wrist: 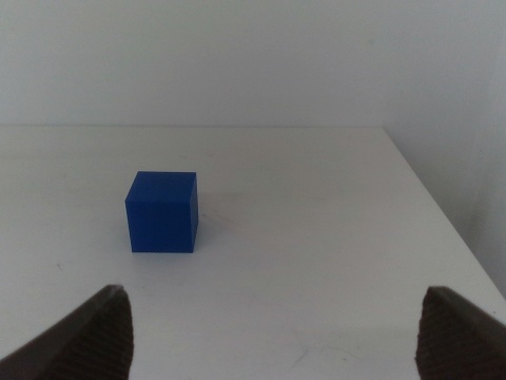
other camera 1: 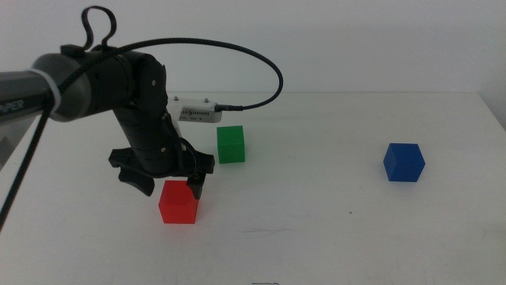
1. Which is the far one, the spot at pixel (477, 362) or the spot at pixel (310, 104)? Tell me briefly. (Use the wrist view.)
The spot at pixel (310, 104) is further away.
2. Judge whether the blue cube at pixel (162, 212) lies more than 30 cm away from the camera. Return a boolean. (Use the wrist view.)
True
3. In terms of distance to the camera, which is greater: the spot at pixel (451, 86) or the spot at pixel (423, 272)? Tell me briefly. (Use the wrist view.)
The more distant is the spot at pixel (451, 86).
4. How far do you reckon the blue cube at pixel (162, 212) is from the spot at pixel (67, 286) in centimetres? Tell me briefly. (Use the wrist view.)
Close to 9.0 cm.
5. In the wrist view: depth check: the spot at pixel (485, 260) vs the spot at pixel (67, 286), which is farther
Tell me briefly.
The more distant is the spot at pixel (485, 260).
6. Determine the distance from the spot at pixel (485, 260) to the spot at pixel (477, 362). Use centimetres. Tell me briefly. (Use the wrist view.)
roughly 64.2 cm
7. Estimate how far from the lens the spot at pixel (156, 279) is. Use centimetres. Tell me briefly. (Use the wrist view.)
It's roughly 37.8 cm from the lens.
